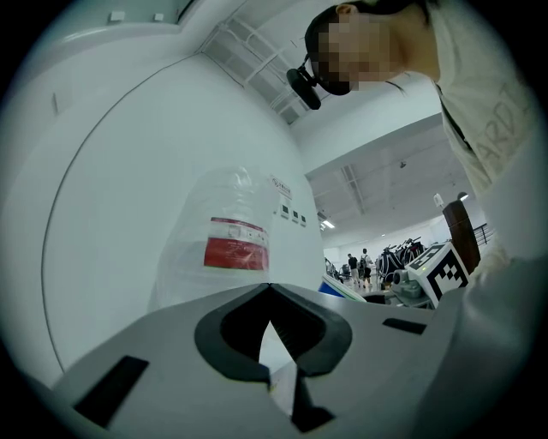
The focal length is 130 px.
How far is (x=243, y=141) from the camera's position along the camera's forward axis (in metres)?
0.816

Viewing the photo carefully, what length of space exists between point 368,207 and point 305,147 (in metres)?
4.076

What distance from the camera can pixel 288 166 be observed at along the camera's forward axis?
4.219ft

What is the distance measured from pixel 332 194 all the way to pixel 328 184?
47.7 centimetres

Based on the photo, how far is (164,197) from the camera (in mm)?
368

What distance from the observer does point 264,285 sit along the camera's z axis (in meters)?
0.099

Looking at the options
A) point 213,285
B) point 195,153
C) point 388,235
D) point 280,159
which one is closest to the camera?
point 213,285

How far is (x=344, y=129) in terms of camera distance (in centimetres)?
136.2

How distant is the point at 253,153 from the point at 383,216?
581.2 centimetres

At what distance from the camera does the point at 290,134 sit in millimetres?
1867

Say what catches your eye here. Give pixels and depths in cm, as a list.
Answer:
- bottle [227,249]: 24.6 cm

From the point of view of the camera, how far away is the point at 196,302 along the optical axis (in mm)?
66

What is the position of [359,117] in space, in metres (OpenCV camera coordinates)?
(1.119, -1.312, 1.231)

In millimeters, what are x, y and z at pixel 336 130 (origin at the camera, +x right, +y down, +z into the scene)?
(858, -1200, 1451)

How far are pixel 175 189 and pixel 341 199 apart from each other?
452.6 cm

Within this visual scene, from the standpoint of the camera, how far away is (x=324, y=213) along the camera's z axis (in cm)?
476.9

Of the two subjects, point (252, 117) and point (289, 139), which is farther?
point (289, 139)
